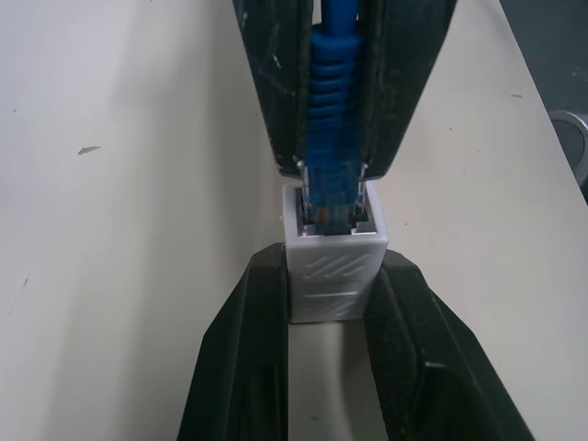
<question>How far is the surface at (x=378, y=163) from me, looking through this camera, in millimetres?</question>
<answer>62 mm from the camera.</answer>
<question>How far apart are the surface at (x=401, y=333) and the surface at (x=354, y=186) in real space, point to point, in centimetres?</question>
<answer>approx 3 cm</answer>
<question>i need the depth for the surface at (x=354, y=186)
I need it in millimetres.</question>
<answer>Its depth is about 66 mm.</answer>
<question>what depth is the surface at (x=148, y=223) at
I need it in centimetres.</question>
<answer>It's roughly 11 cm from the lens.</answer>
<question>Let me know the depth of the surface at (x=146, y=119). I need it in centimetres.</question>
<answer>Its depth is about 13 cm.</answer>
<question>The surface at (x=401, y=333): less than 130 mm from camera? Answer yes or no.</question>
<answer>Yes.</answer>
